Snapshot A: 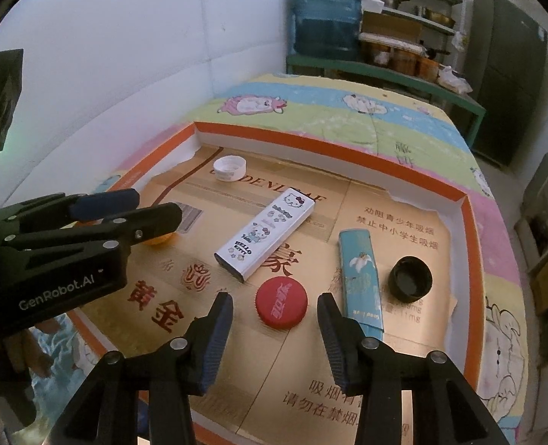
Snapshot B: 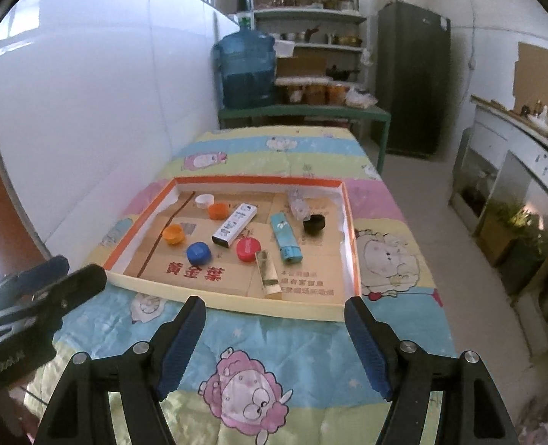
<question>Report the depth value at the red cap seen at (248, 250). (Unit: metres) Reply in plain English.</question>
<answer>The camera is separated from the red cap seen at (248, 250) by 0.274 meters.</answer>
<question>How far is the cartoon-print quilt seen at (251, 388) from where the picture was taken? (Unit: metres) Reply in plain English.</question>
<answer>Along the camera's viewing axis, the cartoon-print quilt seen at (251, 388) is 0.163 meters out.</answer>
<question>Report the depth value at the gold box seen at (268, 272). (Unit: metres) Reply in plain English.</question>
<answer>The gold box seen at (268, 272) has a depth from the camera of 0.248 meters.</answer>
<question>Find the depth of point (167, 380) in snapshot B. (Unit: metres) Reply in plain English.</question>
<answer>The picture puts point (167, 380) in snapshot B at a depth of 0.061 meters.</answer>
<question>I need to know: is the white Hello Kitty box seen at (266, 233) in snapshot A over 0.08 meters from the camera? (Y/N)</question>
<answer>Y</answer>
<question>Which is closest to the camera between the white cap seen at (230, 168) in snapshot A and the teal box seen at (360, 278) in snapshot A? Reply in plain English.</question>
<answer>When the white cap seen at (230, 168) in snapshot A and the teal box seen at (360, 278) in snapshot A are compared by distance to the camera, the closer is the teal box.</answer>
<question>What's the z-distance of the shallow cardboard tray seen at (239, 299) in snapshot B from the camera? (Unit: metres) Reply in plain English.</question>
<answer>The camera is separated from the shallow cardboard tray seen at (239, 299) in snapshot B by 0.204 meters.</answer>
